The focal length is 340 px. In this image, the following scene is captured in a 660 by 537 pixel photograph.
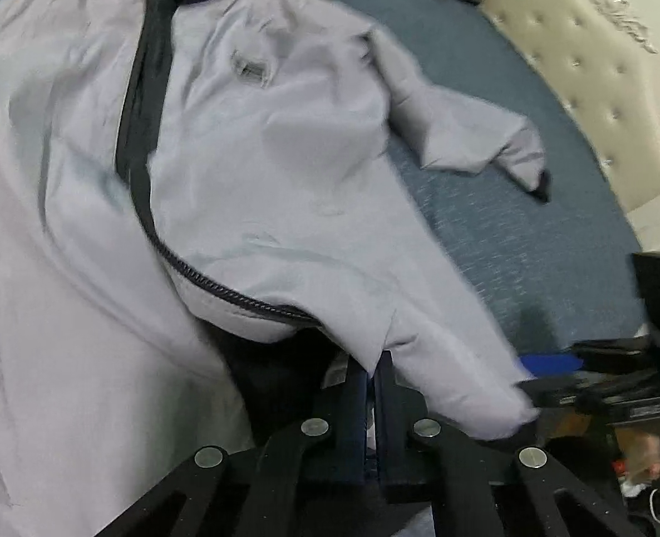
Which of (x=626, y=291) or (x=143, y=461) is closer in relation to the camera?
(x=143, y=461)

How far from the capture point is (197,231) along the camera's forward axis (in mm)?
182

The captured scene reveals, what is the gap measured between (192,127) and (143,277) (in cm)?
11.6

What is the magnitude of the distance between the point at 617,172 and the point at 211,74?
3.289 feet

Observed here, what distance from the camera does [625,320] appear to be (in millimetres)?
457

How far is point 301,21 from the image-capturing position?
302 millimetres

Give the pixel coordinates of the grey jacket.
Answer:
(267,155)

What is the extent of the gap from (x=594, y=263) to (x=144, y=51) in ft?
2.27

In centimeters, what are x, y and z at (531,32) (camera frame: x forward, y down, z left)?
(74.4, -74.8, -60.7)

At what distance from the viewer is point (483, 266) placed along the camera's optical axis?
0.33m

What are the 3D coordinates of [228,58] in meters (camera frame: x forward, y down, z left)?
(0.258, -0.188, 0.097)

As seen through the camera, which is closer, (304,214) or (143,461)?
(143,461)

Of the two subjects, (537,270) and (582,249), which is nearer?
(537,270)

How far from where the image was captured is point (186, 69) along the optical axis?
0.24 meters

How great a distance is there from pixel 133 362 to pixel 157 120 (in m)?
0.16

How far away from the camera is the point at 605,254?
0.50 m

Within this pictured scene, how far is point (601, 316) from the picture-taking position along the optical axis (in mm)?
417

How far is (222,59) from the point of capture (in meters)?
0.26
